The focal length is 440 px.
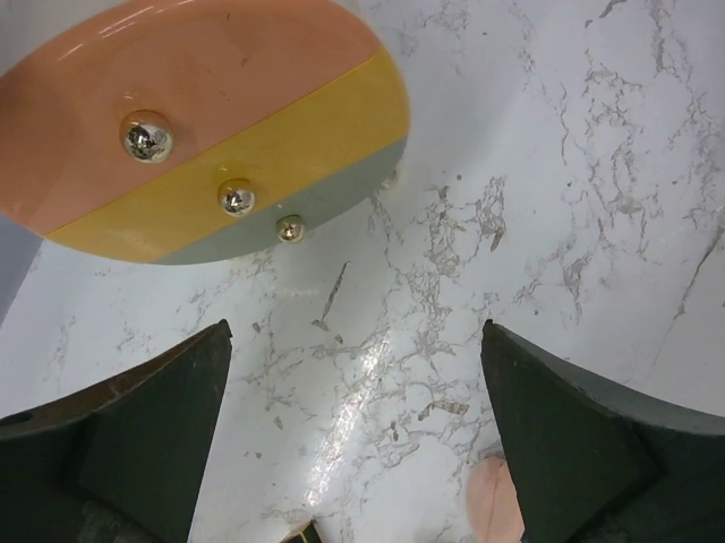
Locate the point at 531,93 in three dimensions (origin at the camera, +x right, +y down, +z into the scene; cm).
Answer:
(14.1, -14.8, 36.2)

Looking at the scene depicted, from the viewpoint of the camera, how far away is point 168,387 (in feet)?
0.337

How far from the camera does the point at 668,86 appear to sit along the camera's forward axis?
333mm

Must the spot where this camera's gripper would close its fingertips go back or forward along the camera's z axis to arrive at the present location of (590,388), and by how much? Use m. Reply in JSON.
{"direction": "back", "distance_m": 0.058}

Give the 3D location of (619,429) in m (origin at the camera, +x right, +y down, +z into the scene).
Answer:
(0.042, 0.025, 0.071)

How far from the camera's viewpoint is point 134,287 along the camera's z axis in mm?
447

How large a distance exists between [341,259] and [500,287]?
13.4 cm

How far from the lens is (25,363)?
0.473 m

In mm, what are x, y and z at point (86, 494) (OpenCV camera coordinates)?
(-45, 36, 72)

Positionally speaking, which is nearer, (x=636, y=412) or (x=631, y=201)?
(x=636, y=412)

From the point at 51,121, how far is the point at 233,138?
0.078 m

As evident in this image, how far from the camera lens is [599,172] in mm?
338

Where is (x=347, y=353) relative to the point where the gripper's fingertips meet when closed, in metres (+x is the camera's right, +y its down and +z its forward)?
(-0.009, 0.047, 0.225)

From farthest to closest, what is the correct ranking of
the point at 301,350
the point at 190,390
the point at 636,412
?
the point at 301,350 > the point at 190,390 > the point at 636,412

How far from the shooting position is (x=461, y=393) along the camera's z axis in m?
0.343

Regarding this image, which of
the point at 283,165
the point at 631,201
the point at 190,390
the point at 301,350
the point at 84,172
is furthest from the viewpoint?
the point at 301,350

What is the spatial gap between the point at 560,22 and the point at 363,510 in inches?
16.97

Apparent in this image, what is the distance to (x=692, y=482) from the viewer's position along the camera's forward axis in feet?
0.183

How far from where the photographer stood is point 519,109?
36.3 centimetres

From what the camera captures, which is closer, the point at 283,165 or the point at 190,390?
the point at 190,390

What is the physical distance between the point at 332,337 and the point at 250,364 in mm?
81

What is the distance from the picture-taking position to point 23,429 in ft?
0.227

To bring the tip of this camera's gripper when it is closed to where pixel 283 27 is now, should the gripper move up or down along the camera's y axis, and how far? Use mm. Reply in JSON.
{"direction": "up", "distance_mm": 120}

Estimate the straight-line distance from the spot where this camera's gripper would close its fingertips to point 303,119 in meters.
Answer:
0.133

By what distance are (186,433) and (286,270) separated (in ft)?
0.962

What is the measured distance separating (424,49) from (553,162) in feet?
0.510

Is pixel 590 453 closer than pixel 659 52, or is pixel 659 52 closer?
pixel 590 453
